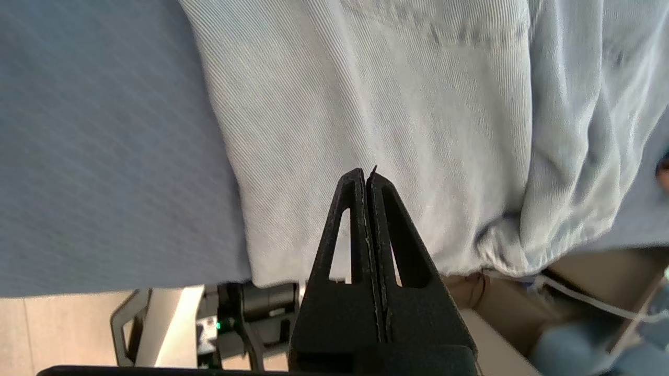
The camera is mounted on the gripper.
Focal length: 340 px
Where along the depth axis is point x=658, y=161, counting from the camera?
~45.2 cm
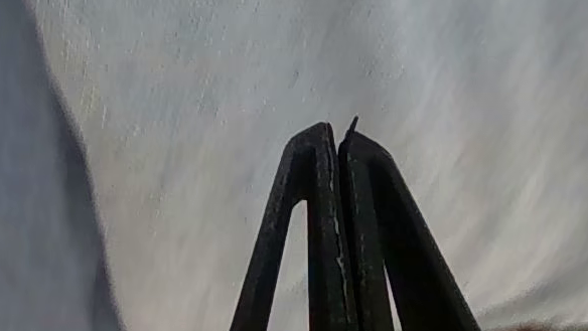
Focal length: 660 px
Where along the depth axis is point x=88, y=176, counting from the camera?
~16.4 cm
